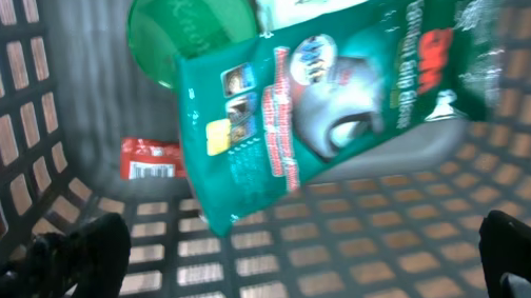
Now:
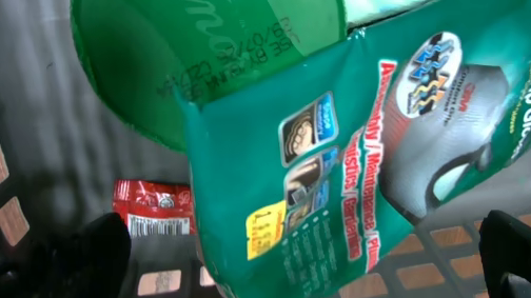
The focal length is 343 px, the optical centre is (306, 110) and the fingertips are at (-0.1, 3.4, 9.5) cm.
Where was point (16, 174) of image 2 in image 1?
[61, 128]
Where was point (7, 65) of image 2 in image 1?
[61, 57]
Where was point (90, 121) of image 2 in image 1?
[108, 95]
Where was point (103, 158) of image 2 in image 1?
[115, 122]
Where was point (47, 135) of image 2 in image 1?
[80, 105]
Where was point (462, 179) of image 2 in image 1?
[359, 136]
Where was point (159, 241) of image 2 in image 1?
[152, 181]
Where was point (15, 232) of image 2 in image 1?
[60, 164]
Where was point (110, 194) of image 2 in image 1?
[118, 147]
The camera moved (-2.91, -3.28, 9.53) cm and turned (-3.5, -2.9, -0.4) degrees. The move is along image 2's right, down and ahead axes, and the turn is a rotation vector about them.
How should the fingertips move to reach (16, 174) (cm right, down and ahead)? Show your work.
Same point in image 1: (61, 128)
Lens distortion: small
Without the rotation = (61, 128) rotated by (3.5, 2.9, 0.4) degrees = (87, 105)
Disparity in x = 87 - 16 = 71 px
Pixels from centre = 87 - 306 = -219 px
Depth = (focal length * move right - pixels from centre * move ahead) / disparity = (343 * (-2.91) - (-219) * 9.53) / 71 = (-998.13 - (-2087.07)) / 71 = 1088.94 / 71 = 15.3 cm
Right of the camera ≈ -13.1 cm
Down from the camera ≈ 2.9 cm
Offset = (right, down, depth) - fingertips = (-13.1, 2.9, 15.3) - (-0.1, 3.4, 9.5) = (-13.0, -0.5, 5.8) cm
Between the fingers? no
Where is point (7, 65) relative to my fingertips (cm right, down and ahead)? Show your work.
Same point in image 1: (61, 57)
Lens distortion: small
Without the rotation = (61, 57) rotated by (3.5, 2.9, 0.4) degrees = (84, 36)
Disparity in x = 84 - 7 = 77 px
Pixels from centre = 84 - 306 = -222 px
Depth = (focal length * move right - pixels from centre * move ahead) / disparity = (343 * (-2.91) - (-222) * 9.53) / 77 = (-998.13 - (-2115.66)) / 77 = 1117.53 / 77 = 14.5 cm
Right of the camera ≈ -12.8 cm
Down from the camera ≈ -1.9 cm
Offset = (right, down, depth) - fingertips = (-12.8, -1.9, 14.5) - (-0.1, 3.4, 9.5) = (-12.7, -5.3, 5.0) cm
Between the fingers? no
